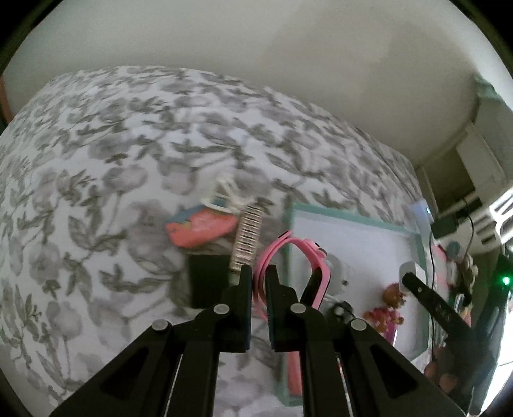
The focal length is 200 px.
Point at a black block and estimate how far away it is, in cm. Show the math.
Position in the image: (208, 279)
Edge pixels: (188, 281), (228, 282)
Size in pixels = sqrt((228 - 188)**2 + (282 - 281)**2) = 40 px
Physical size ~ 3.6 cm
Distance = focal length * physical size / size in pixels = 200 * 3.6 / 40 = 18.0 cm
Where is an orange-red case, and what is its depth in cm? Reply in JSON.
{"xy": [200, 229], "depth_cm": 19.2}
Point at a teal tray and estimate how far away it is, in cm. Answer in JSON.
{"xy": [352, 217], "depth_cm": 24.6}
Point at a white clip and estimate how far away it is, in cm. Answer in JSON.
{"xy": [227, 189], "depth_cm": 22.6}
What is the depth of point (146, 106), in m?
0.266
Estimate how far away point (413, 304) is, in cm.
25.0
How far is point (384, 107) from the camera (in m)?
0.382
